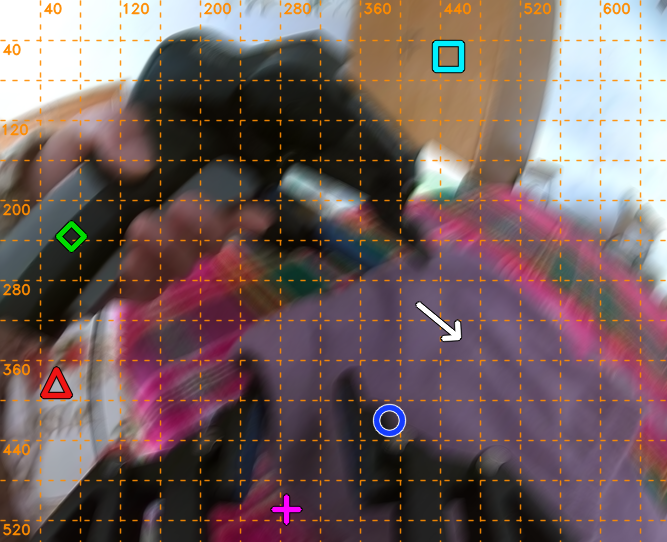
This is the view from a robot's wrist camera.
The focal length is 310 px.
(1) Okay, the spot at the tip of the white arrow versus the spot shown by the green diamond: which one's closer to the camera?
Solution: the spot shown by the green diamond
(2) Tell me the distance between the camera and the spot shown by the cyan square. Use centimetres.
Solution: roughly 90.5 centimeters
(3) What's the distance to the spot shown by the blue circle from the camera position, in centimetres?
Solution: roughly 8.6 centimeters
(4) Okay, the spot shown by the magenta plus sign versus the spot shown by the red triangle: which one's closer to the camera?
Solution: the spot shown by the magenta plus sign
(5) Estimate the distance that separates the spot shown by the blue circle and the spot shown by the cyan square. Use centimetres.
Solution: roughly 126.0 centimeters
